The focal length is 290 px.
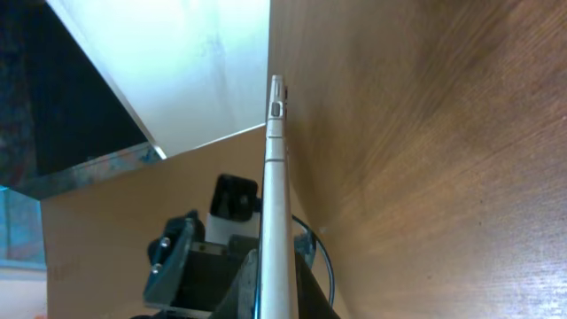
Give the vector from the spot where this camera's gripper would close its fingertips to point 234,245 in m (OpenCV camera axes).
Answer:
(-0.040, 0.041, 0.156)

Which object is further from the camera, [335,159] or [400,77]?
[335,159]

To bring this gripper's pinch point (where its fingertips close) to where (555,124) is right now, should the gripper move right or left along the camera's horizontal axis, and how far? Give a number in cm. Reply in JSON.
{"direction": "right", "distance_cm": 18.1}

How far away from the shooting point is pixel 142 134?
85.5 cm

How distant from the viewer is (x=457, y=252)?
31.0 centimetres

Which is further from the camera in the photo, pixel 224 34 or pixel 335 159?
pixel 224 34

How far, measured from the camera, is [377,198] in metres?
0.44

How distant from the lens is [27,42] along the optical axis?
1.704 feet

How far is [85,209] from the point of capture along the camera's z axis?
2.835 feet

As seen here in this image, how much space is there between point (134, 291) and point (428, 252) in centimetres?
75.9

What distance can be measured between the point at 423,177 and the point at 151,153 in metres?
0.85

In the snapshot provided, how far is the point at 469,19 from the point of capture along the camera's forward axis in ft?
0.72

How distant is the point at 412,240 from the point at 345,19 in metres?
0.31

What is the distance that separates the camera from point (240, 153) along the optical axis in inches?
37.87

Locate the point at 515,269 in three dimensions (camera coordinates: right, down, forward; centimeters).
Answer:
(20.5, 9.8, 25.0)

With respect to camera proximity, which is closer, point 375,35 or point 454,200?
point 454,200

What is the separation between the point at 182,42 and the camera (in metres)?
0.61

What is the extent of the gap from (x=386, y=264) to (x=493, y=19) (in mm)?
392

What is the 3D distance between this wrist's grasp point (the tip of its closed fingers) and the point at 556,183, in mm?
218

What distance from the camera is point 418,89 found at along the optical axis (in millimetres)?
290

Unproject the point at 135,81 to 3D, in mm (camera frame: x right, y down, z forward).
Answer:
(-329, -173, 646)

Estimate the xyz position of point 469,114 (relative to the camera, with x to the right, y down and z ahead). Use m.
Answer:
(0.161, -0.037, 0.244)

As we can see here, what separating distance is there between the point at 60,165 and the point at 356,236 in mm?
867

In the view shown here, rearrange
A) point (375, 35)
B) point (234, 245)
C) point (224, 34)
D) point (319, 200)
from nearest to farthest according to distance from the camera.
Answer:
1. point (234, 245)
2. point (375, 35)
3. point (224, 34)
4. point (319, 200)

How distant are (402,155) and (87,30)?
567 millimetres

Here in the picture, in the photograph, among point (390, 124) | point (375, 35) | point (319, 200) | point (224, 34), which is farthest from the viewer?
point (319, 200)

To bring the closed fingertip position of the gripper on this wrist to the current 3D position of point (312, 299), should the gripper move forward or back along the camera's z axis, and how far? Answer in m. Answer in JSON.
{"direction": "back", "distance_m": 0.033}
